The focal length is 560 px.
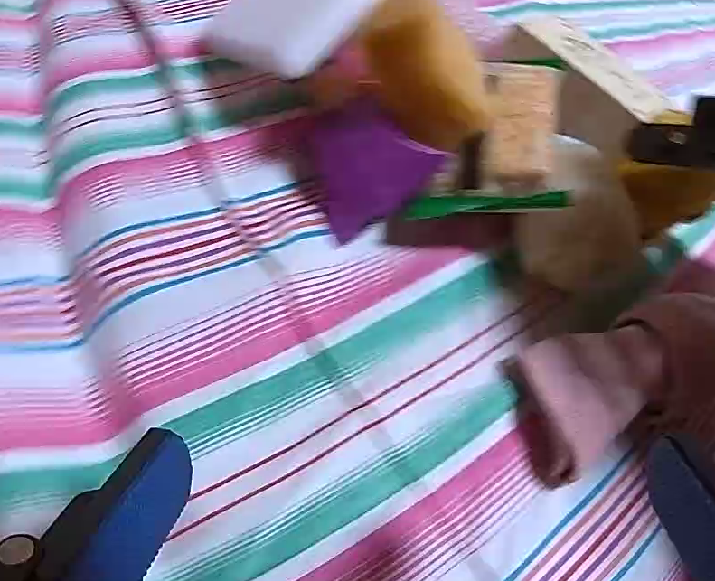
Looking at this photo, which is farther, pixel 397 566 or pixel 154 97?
pixel 154 97

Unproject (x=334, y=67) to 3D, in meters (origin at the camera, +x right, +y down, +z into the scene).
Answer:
(-0.012, -0.104, 0.245)

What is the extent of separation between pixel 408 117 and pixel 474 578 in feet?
0.554

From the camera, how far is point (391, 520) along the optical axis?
0.168 meters

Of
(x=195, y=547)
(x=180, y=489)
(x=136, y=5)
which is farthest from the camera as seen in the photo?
(x=136, y=5)

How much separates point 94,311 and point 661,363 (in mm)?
216

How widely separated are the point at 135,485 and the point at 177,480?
0.061ft

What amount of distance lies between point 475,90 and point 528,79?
5.4 cm

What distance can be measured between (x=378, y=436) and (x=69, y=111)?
0.207m

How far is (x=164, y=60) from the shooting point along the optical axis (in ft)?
0.859

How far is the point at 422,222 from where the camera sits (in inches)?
9.38

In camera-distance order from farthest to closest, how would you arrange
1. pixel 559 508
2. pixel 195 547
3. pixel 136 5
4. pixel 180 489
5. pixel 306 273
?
pixel 136 5 > pixel 306 273 > pixel 559 508 > pixel 195 547 > pixel 180 489

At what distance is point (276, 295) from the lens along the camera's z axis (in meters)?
0.204

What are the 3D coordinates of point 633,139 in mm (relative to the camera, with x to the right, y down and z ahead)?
(119, -66, 215)

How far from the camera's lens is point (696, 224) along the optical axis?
29.3 cm

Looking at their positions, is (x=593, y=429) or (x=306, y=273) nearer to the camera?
(x=593, y=429)

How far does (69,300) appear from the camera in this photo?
7.66 inches

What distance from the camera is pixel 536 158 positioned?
211 millimetres

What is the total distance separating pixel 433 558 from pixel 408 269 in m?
0.112

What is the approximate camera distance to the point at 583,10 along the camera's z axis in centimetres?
43.6

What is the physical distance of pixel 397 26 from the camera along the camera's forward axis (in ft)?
0.608

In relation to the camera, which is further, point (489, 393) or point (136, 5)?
point (136, 5)

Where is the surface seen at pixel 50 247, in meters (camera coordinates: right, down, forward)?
(-0.128, -0.016, 0.206)
